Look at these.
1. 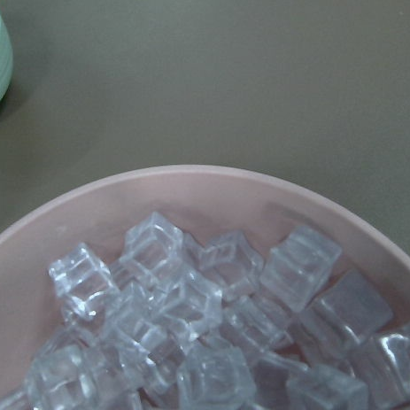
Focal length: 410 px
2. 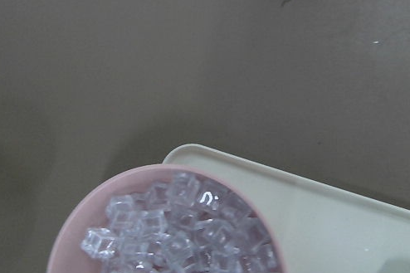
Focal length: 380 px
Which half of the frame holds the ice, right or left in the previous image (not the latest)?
Right

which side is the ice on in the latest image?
Left

